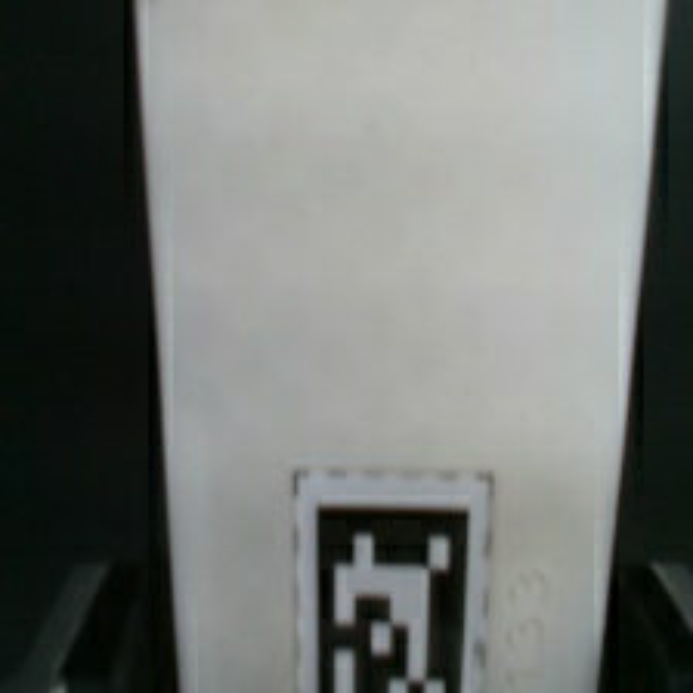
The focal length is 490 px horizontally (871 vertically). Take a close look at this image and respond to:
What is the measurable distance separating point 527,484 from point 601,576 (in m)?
0.013

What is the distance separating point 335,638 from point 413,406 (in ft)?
0.065

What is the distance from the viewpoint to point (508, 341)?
0.060 metres

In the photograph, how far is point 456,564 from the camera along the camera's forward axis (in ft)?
0.213

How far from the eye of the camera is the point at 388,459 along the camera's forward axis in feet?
0.205

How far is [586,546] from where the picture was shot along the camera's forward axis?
6.5 centimetres

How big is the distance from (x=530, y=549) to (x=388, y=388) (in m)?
0.023

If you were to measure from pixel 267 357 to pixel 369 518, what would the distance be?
1.8cm

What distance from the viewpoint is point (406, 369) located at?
6.1 centimetres

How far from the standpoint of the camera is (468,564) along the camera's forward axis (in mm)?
65

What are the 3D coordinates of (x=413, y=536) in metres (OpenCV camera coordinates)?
(0.008, 0.014, 0.064)

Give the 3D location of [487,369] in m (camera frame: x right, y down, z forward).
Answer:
(0.017, 0.002, 0.061)

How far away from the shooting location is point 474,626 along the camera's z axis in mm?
66

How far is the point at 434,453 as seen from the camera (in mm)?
63

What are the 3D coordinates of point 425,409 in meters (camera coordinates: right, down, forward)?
(0.009, 0.005, 0.062)

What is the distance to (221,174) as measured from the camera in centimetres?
4.9

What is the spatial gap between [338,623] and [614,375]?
0.127 ft
